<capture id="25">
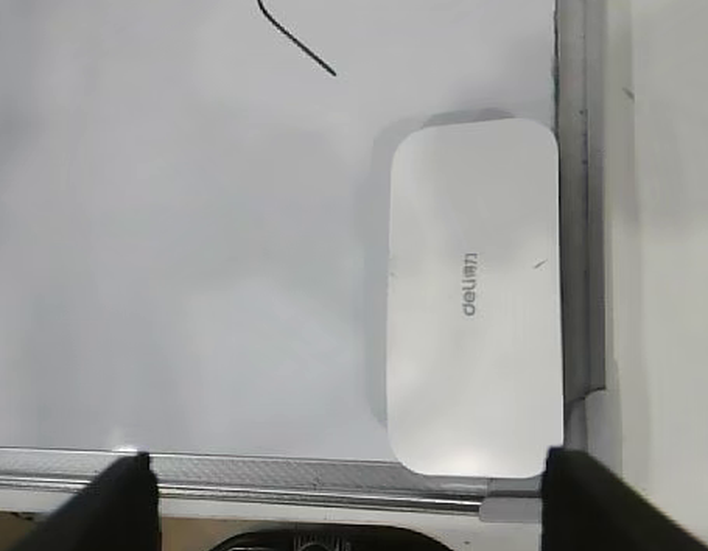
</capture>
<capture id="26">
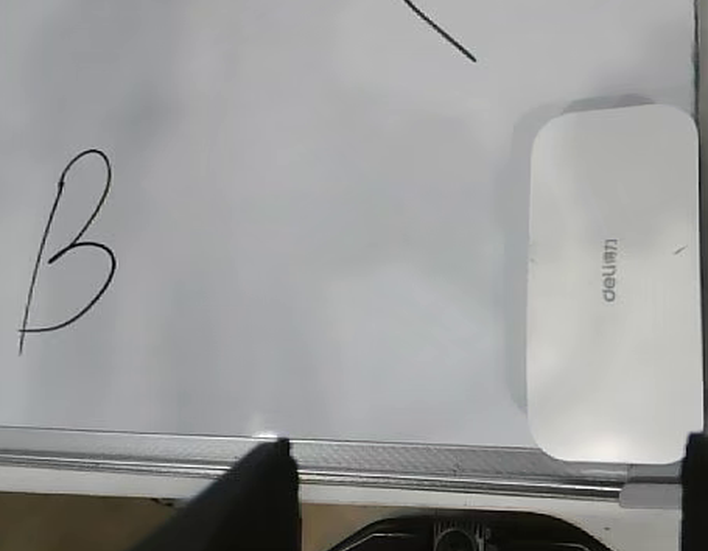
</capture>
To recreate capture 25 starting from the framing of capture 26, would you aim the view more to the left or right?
right
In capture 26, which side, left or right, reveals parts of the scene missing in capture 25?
left
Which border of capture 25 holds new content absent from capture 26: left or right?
right
